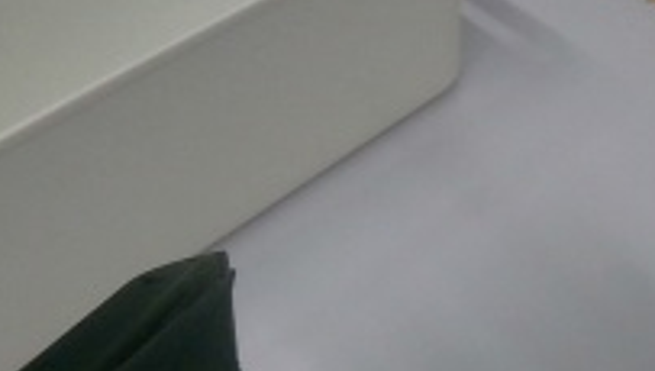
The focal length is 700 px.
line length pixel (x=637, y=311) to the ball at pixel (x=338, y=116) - not found
